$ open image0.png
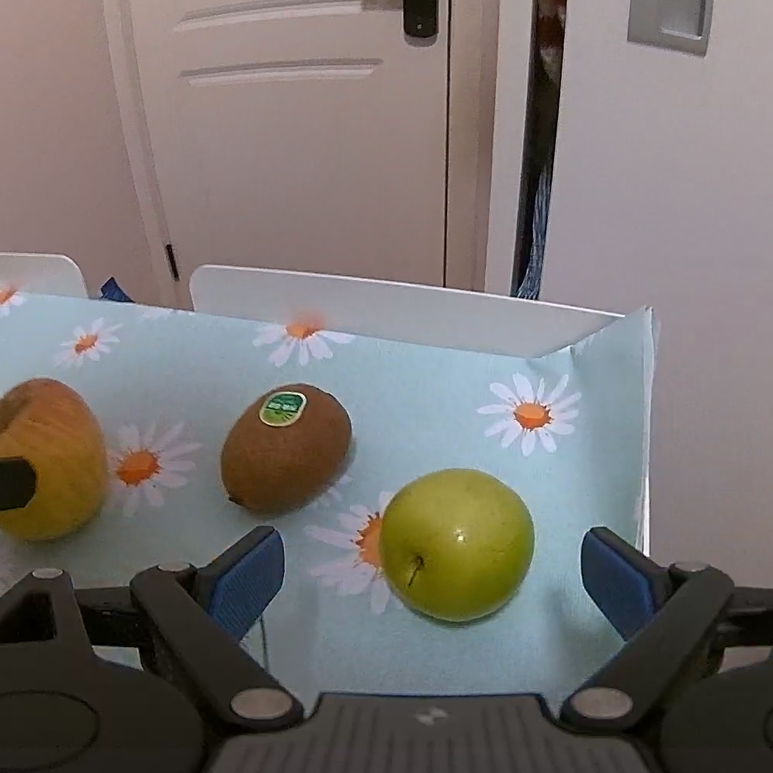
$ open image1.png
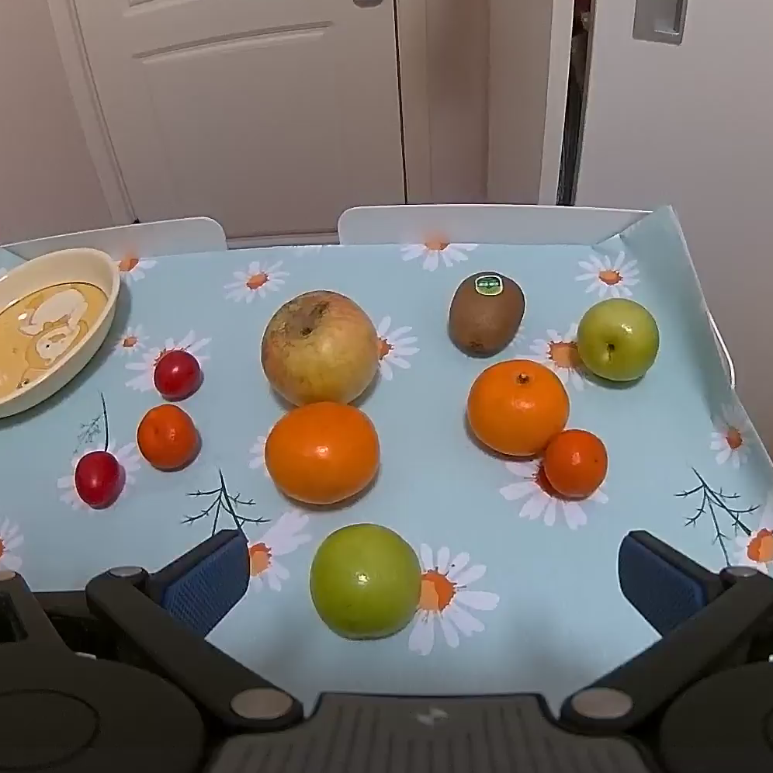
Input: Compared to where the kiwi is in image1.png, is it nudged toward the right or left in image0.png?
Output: Left.
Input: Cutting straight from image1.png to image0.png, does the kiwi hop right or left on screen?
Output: Left.
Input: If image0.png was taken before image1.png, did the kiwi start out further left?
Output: Yes.
